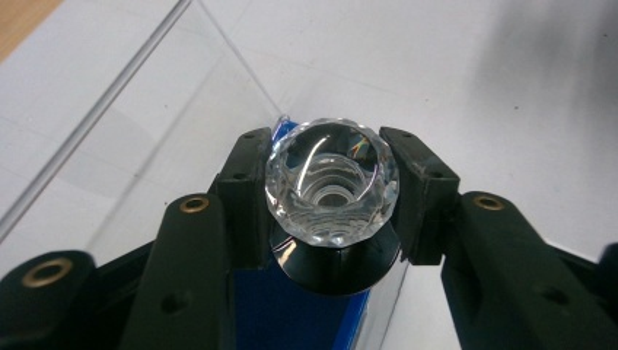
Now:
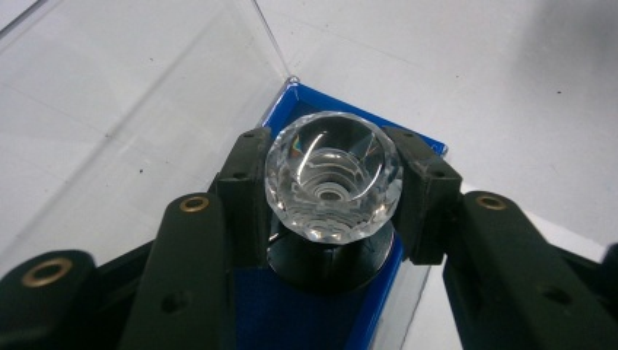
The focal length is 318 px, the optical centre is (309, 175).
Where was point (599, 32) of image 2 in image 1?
[551, 50]
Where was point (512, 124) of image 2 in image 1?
[475, 140]
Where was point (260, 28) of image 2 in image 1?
[255, 70]
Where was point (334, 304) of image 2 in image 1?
[327, 303]
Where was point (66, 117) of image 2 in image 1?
[101, 162]
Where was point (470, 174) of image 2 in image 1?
hidden
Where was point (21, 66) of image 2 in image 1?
[61, 121]
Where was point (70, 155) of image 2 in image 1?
[107, 194]
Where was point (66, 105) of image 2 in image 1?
[100, 152]
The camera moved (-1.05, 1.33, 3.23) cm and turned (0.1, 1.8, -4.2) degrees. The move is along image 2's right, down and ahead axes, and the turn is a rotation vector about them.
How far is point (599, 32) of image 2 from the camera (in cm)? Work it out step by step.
Match in image 1: (551, 50)
Lens distortion: small
Corrected for the turn = (551, 50) rotated by (-0.1, -1.8, 4.2) degrees = (544, 71)
Shift in x = 544 - 599 = -55 px
Pixels from centre = 544 - 309 = 235 px
Depth = (focal length * move right - pixels from centre * move ahead) / shift = (318 * (-1.05) - 235 * 3.23) / (-55) = (-333.9 - 759.05) / (-55) = -1092.95 / (-55) = 19.9 cm
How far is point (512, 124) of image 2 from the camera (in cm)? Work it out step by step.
Match in image 1: (475, 140)
Lens distortion: small
Corrected for the turn = (475, 140) rotated by (-0.1, -1.8, 4.2) degrees = (465, 153)
Shift in x = 465 - 512 = -47 px
Pixels from centre = 465 - 309 = 156 px
Depth = (focal length * move right - pixels from centre * move ahead) / shift = (318 * (-1.05) - 156 * 3.23) / (-47) = (-333.9 - 503.88) / (-47) = -837.78 / (-47) = 17.8 cm
